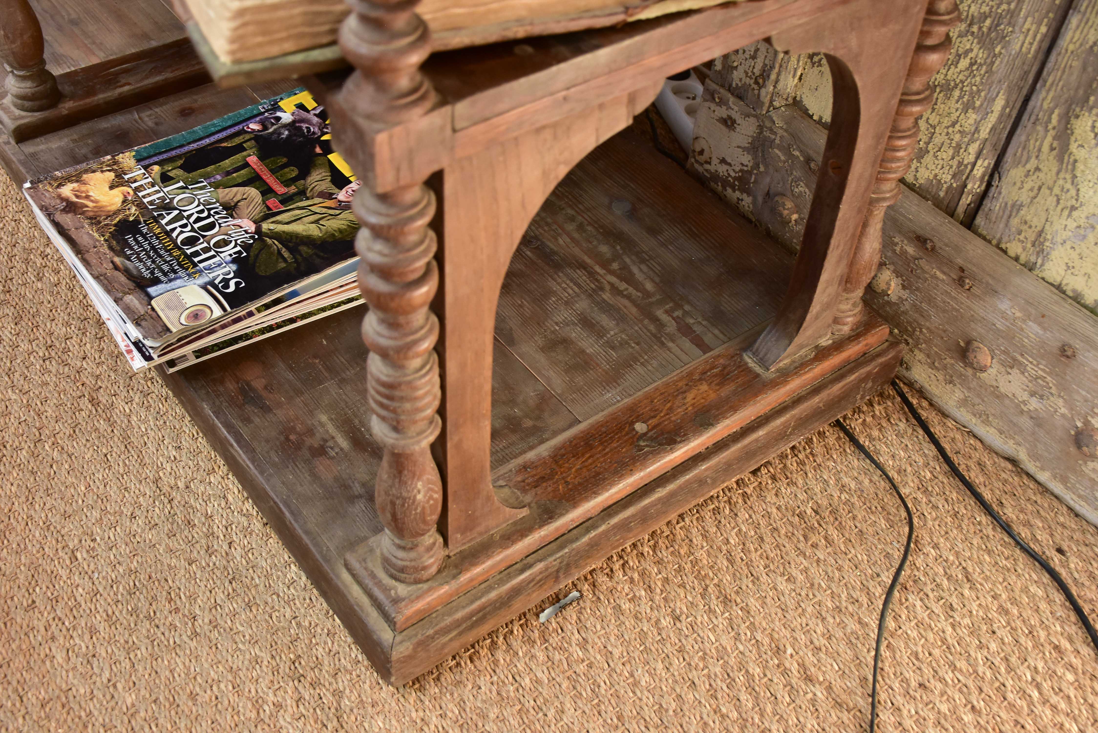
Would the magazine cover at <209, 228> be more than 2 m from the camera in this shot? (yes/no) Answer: no
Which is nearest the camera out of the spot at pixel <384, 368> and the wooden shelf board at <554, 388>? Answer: the spot at pixel <384, 368>
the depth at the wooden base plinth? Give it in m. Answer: ~1.014 m
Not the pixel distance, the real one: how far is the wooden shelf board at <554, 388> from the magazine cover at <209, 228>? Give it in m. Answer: ~0.269 m
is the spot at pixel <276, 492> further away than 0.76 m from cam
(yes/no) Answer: yes
